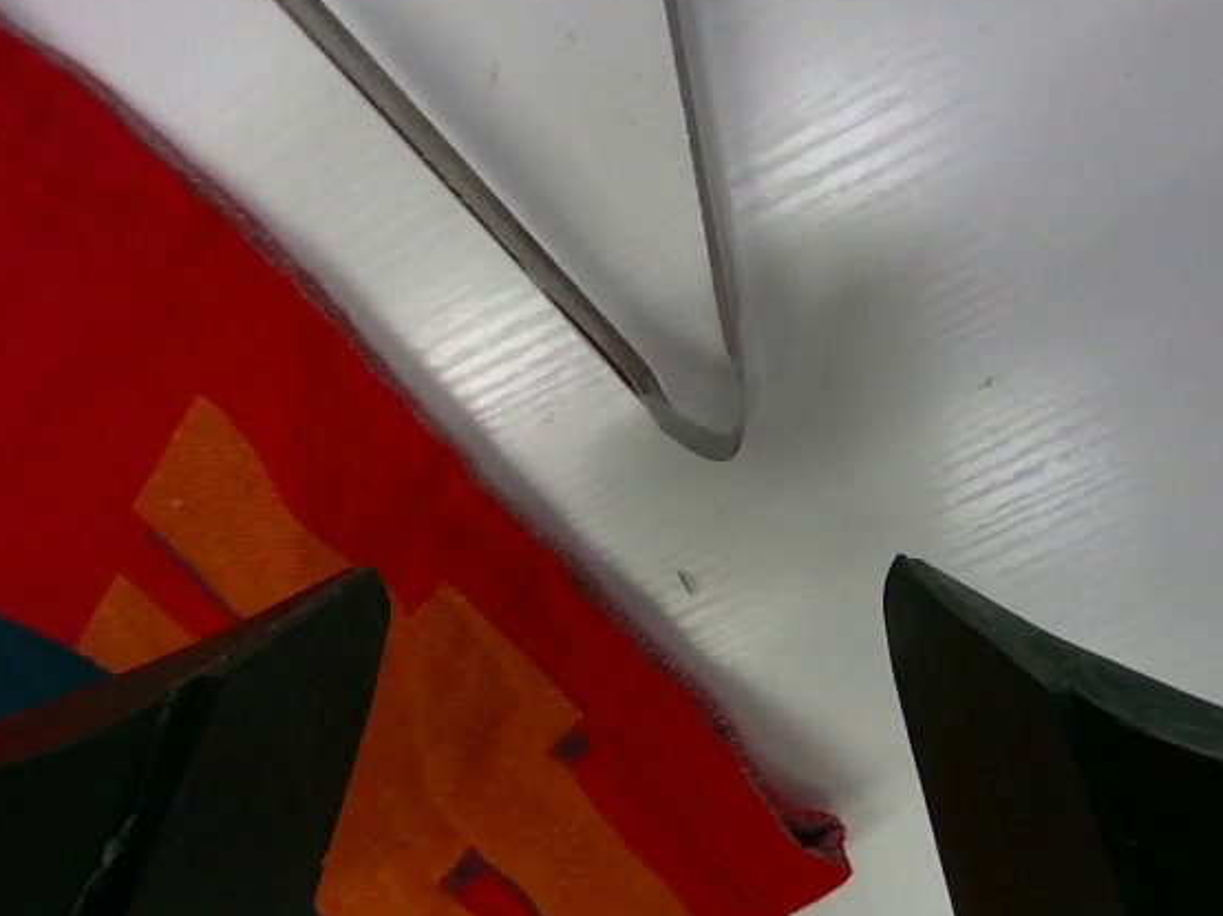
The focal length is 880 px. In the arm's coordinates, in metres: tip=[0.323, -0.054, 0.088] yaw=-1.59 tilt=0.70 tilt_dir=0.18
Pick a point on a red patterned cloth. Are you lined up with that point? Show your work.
Red patterned cloth: pixel (186, 449)
Spot straight below the gripper: (684, 501)
Error right in the image ≈ -0.124 m
Error up in the image ≈ 0.012 m
Image right, in the arm's axes = (cos(yaw), sin(yaw)) = (cos(-1.59), sin(-1.59)) = (-0.019, -1.000)
Image up, in the arm's axes = (-sin(yaw), cos(yaw)) = (1.000, -0.019)
Move = error right × image right + error up × image up = -0.124 × (-0.019, -1.000) + 0.012 × (1.000, -0.019) = (0.014, 0.124) m
New position = tip + move = (0.323, -0.054) + (0.014, 0.124) = (0.337, 0.070) m
Length of the move = √(0.014² + 0.124²) = 0.125 m
Lined up (within 0.02 m)? 0.125 ≥ 0.02, so no
